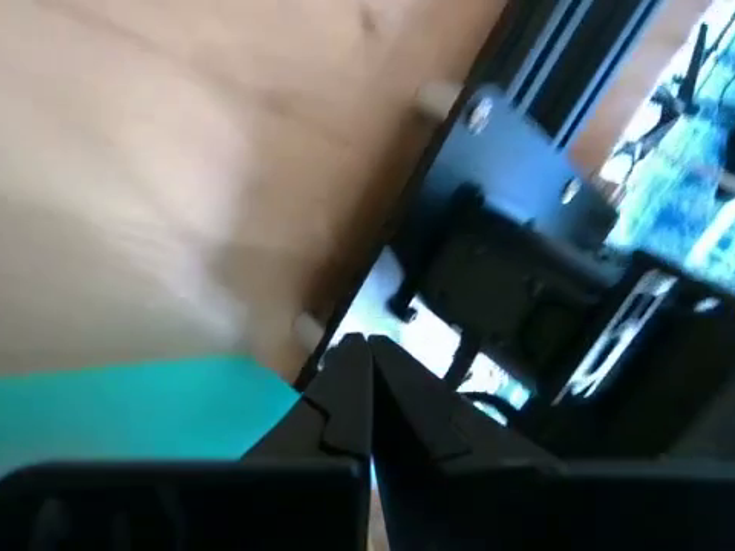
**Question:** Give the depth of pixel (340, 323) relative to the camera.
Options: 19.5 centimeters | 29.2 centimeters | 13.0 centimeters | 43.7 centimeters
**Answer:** 19.5 centimeters

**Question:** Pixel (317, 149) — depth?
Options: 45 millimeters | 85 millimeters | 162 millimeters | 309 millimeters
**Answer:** 162 millimeters

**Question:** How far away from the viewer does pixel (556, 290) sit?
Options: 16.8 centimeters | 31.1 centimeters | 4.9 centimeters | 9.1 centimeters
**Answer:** 16.8 centimeters

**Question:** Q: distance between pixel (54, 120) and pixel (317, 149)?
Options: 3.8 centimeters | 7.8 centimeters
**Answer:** 7.8 centimeters

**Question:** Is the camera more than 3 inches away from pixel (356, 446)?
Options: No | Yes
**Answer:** No

